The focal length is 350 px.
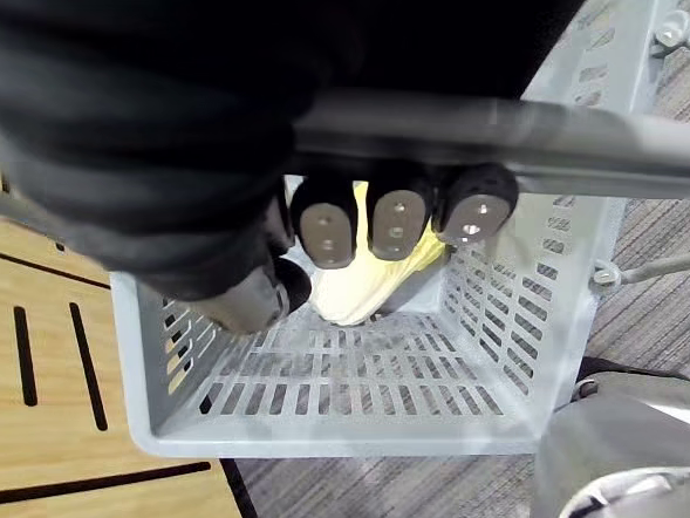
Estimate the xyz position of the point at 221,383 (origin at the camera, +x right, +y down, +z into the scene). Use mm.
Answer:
(-94, 95, 266)

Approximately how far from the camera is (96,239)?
2.14 inches

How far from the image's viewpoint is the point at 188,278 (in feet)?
0.21

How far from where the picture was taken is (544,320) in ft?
0.78

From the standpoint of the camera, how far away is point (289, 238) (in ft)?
0.30

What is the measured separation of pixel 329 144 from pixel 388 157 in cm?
1.3

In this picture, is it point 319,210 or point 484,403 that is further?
point 484,403

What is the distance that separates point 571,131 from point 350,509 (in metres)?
0.79

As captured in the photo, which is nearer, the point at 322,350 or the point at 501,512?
the point at 322,350

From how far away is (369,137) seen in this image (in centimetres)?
7.3

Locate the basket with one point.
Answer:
(323, 424)

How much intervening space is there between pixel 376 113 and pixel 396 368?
0.28 metres

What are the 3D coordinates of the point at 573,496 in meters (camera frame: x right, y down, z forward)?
(0.093, 0.097, 0.142)

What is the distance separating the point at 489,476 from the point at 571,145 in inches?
27.85

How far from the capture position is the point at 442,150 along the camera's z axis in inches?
2.97

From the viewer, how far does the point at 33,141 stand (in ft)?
0.14

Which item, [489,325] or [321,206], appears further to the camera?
[489,325]

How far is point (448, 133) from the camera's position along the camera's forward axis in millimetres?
72
